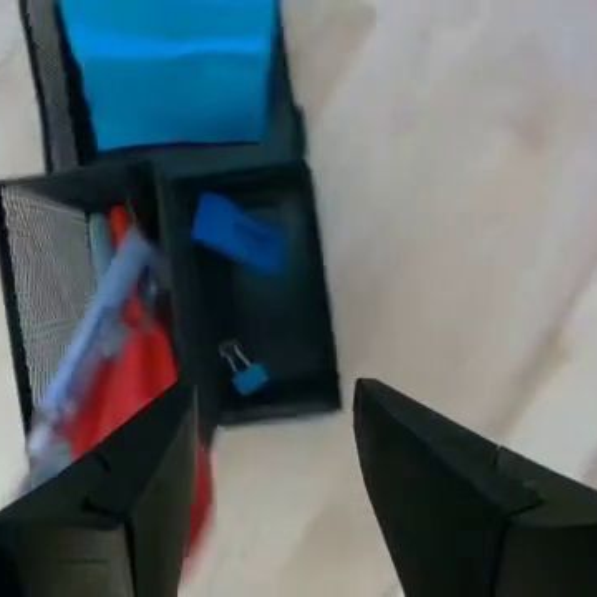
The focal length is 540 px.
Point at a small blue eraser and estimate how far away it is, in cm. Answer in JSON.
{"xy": [237, 232], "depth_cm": 23.7}
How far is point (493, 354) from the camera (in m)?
0.25
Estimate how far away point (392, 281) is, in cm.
25.0
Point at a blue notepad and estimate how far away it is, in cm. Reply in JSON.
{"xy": [168, 67], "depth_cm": 20.3}
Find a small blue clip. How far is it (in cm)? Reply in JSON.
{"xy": [244, 368], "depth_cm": 25.5}
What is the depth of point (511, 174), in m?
0.24
